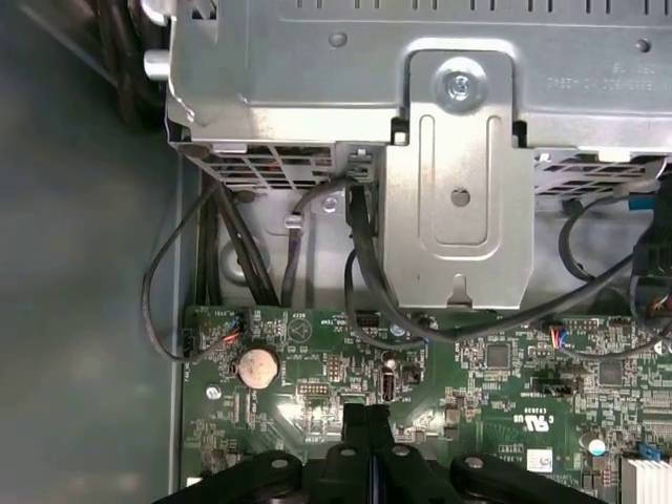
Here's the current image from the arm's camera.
How far do you reckon pixel (218,483) is from pixel (110,339)? Measure in meters. -> 0.08 m
Determine whether pixel (218,483) or pixel (119,189) is closer to the camera. -> pixel (218,483)
depth of pixel (436,82)
Measure in meters. -> 0.13 m
